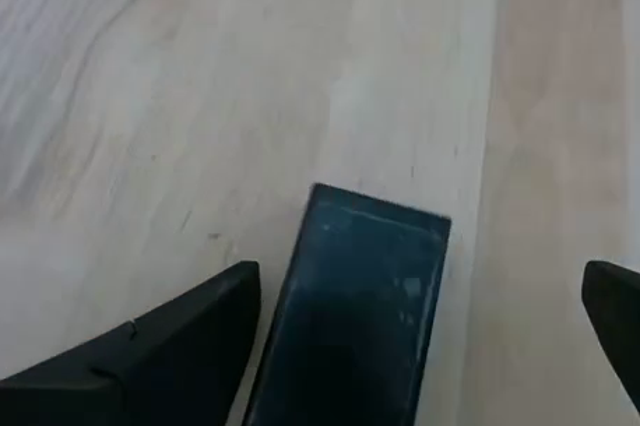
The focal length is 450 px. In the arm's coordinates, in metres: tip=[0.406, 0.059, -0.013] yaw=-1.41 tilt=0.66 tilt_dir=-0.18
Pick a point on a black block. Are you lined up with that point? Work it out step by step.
Black block: pixel (354, 313)
Spot straight below the gripper: (419, 277)
Offset right in the picture ~ -0.021 m
Offset up in the picture ~ -0.009 m
Picture right, in the arm's axes = (cos(yaw), sin(yaw)) = (cos(-1.41), sin(-1.41)) = (0.160, -0.987)
Picture up, in the arm's axes = (-sin(yaw), cos(yaw)) = (0.987, 0.160)
Move = offset right * picture right + offset up * picture up = -0.021 * (0.160, -0.987) + (-0.009) * (0.987, 0.160) = (-0.012, 0.019) m
Goal = tip + move = (0.406, 0.059) + (-0.012, 0.019) = (0.394, 0.078) m
Distance to move = sqrt((-0.012)**2 + 0.019**2) = 0.022 m
Lined up (within 0.02 m)? 0.022 >= 0.02, so no
